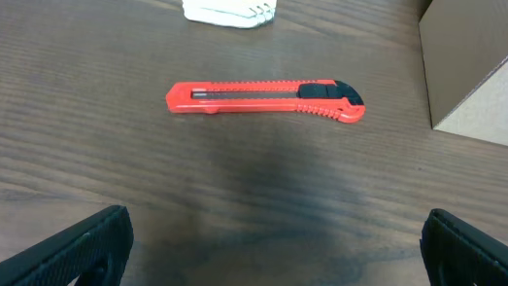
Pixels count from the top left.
### How far in front of the end effector tip, along its axis, is the red utility knife at [327, 98]? No need to be exact. Answer in a sentence.
In the pointing direction, the distance still to close between the jaws and the red utility knife at [327, 98] is 150 millimetres.

### does the gripper need to shift left to line up with the red utility knife at [327, 98]
Yes or no?
No.

